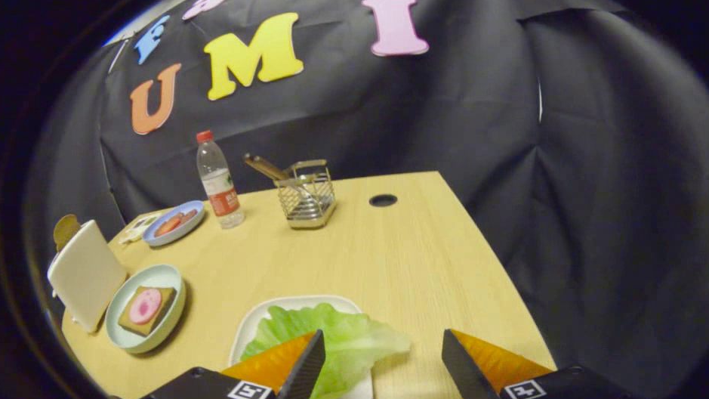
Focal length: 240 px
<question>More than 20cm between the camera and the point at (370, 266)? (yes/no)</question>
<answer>yes</answer>
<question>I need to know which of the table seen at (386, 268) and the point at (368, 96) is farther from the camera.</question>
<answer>the point at (368, 96)</answer>
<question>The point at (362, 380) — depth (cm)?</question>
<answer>14.4cm</answer>
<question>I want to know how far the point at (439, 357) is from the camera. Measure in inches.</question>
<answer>6.3in</answer>
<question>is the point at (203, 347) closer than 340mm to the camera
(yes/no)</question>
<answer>yes</answer>
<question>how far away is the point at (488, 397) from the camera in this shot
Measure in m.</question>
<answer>0.050m</answer>
